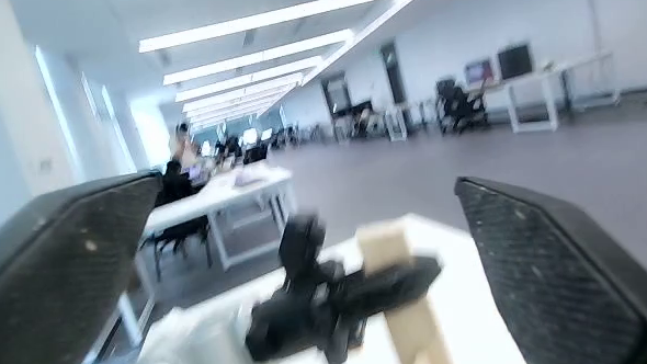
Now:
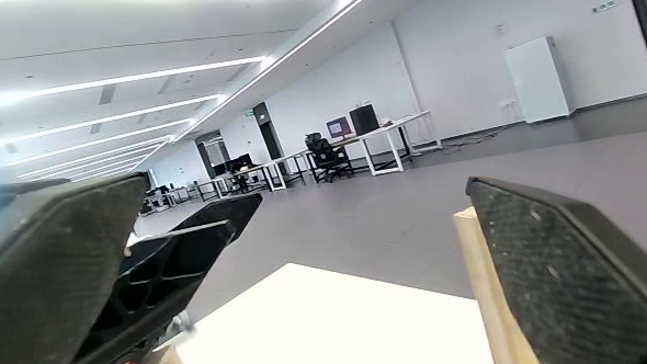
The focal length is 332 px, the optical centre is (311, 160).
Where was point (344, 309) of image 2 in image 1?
[470, 271]
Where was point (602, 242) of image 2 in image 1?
on the gripper
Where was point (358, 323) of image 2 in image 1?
[484, 288]
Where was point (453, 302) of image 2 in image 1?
hidden
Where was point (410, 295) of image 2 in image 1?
hidden
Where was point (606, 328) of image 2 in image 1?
on the gripper
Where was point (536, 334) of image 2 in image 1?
on the gripper
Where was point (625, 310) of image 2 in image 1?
on the gripper
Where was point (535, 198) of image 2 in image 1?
on the gripper
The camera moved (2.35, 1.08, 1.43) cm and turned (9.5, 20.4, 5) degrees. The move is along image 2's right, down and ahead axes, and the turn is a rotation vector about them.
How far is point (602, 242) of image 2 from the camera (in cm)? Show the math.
In image 1: it moves with the camera, so can't triangulate
Depth: about 5.3 cm
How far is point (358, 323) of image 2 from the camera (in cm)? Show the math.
In image 1: (484, 288)
Lens distortion: small
Corrected for the turn = (484, 288) rotated by (-9.5, -20.4, -5) degrees = (371, 326)
Parallax in x = 371 - 358 = 13 px
Pixels from centre = 371 - 311 = 60 px
Depth = (focal length * move right - pixels from centre * move ahead) / parallax = (332 * 2.35 - 60 * 1.43) / 13 = (780.2 - 85.8) / 13 = 694.4 / 13 = 53.4 cm
